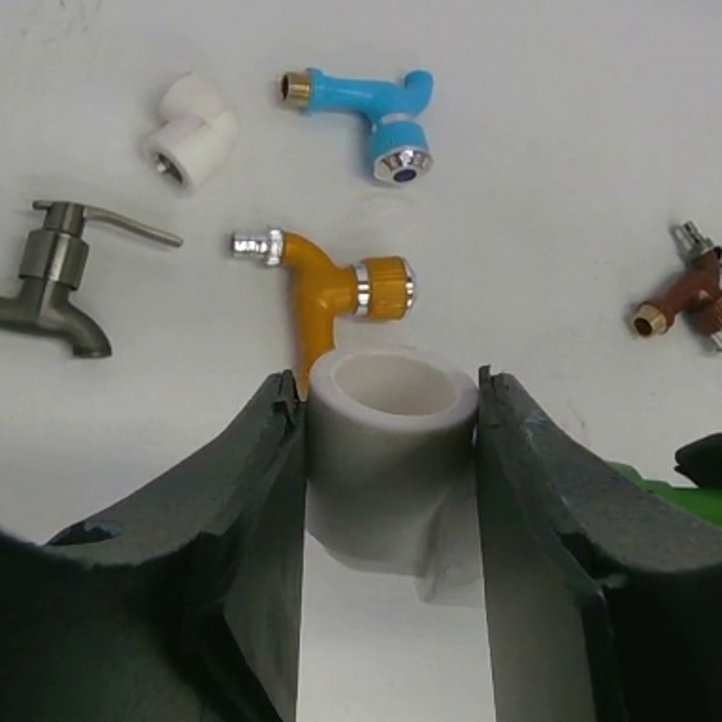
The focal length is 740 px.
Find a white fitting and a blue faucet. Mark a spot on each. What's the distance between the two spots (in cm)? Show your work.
White fitting: pixel (402, 455), depth: about 12.9 cm
Blue faucet: pixel (398, 153), depth: about 45.5 cm
Difference in the image plane: about 12.0 cm
Depth difference = 45.5 - 12.9 = 32.6 cm
Total distance = sqrt(difference in the image plane^2 + depth difference^2) = sqrt(12.0^2 + 32.6^2) = 34.7 cm
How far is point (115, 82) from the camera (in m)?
0.425
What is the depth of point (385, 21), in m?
0.522
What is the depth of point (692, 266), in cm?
57.5
